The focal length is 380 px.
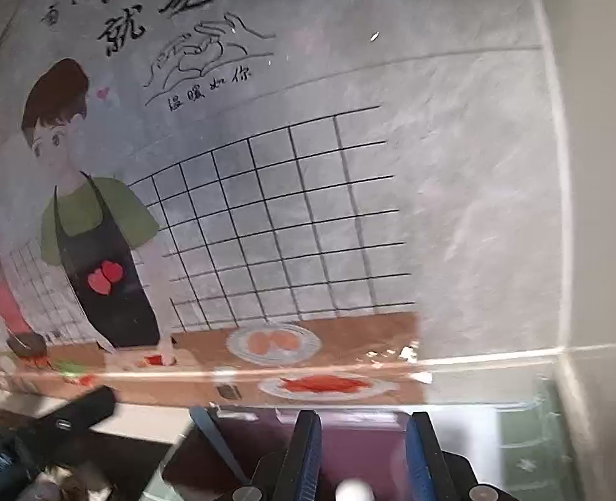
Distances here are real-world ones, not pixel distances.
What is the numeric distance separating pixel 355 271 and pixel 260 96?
18.4cm

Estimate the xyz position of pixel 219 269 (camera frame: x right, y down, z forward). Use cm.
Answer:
(-9.5, 1.8, 40.4)

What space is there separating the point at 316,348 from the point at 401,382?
0.099m

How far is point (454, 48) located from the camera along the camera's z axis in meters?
0.259

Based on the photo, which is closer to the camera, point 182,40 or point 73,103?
point 182,40

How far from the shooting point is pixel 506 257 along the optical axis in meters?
0.306

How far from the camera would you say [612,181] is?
0.173m

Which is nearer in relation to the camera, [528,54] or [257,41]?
[528,54]

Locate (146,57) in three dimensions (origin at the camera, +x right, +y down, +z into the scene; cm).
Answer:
(-17.0, -20.5, 33.6)

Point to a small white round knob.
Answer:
(355, 500)

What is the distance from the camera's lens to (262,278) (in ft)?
1.287

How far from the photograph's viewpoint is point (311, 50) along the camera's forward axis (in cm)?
29.4

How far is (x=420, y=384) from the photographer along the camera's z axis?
367 millimetres

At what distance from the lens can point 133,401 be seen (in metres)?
0.541

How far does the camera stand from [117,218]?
42.4 cm

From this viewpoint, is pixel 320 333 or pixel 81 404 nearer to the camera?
pixel 81 404

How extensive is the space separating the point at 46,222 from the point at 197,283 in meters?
0.281

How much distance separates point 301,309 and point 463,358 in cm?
17.4
